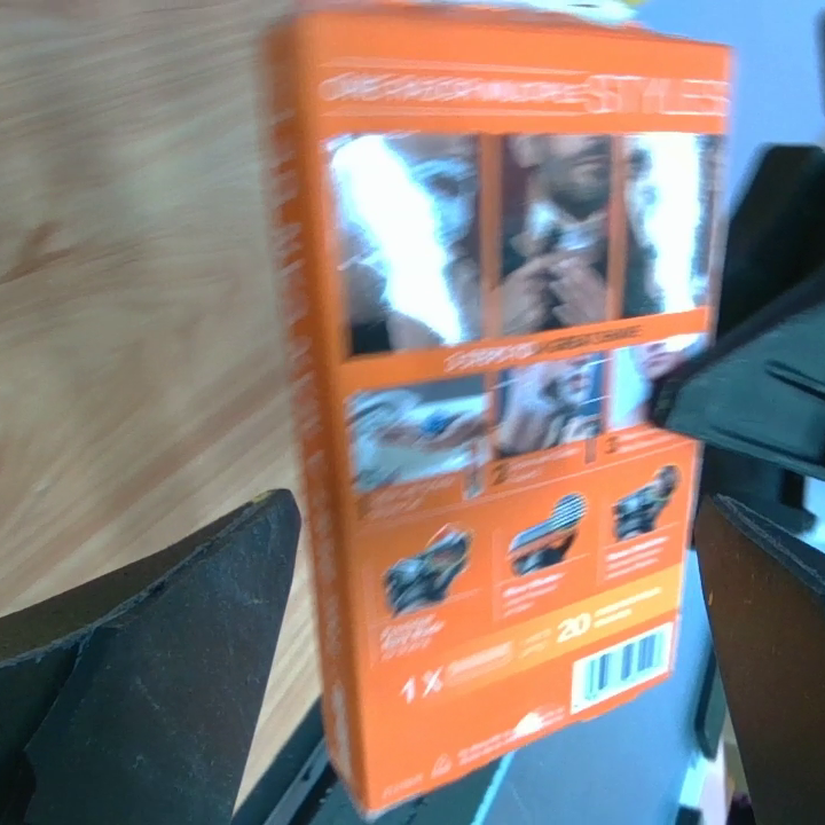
### How far apart are the jaw tips and the orange Gillette box at x=517, y=626?
Around 3.2 cm to the orange Gillette box at x=517, y=626.

